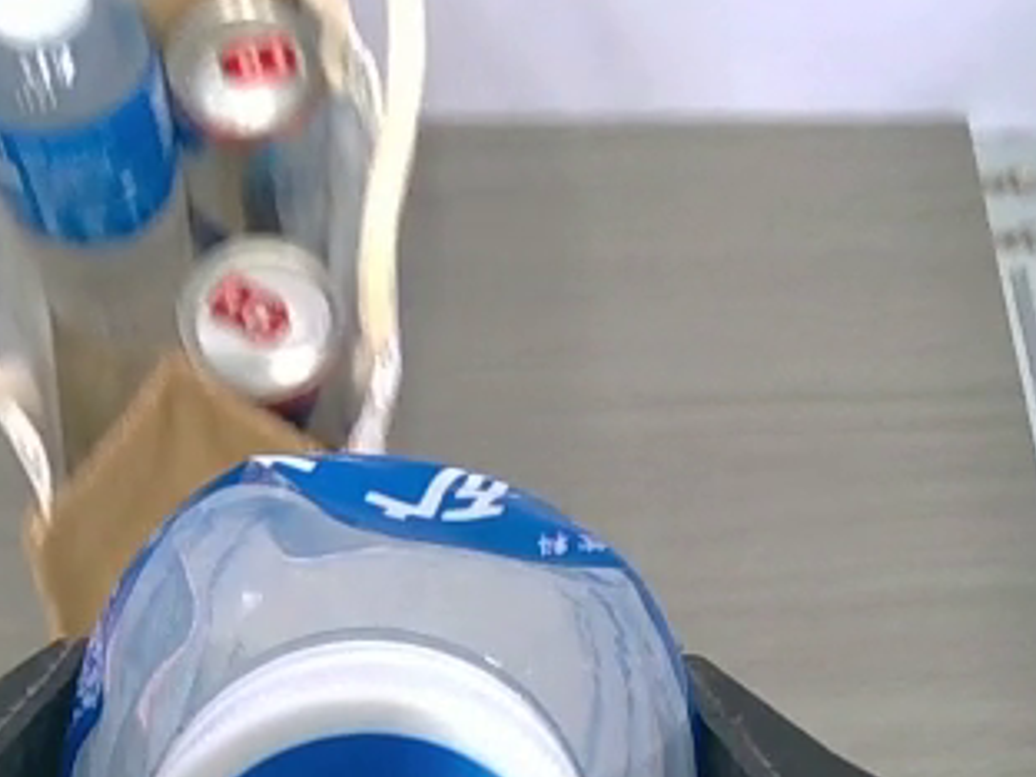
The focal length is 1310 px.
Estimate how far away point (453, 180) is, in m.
0.575
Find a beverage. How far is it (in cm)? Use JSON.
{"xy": [244, 68], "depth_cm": 42.8}
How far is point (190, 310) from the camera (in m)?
0.400
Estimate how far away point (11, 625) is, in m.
0.501
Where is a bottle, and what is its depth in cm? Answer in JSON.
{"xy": [383, 748], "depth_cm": 9.0}
